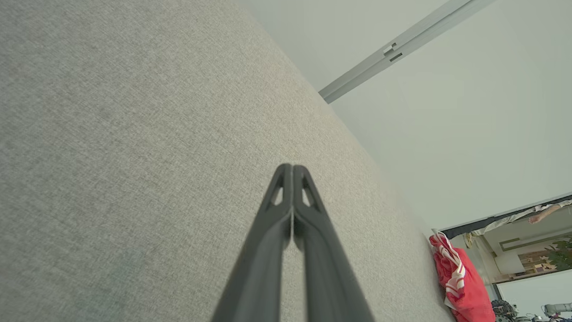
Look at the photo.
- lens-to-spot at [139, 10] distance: 21.3 cm.
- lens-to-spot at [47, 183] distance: 12.4 cm.
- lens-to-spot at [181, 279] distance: 15.7 cm.
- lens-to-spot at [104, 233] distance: 13.5 cm.
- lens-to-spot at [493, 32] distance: 64.8 cm.
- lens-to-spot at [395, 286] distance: 34.4 cm.
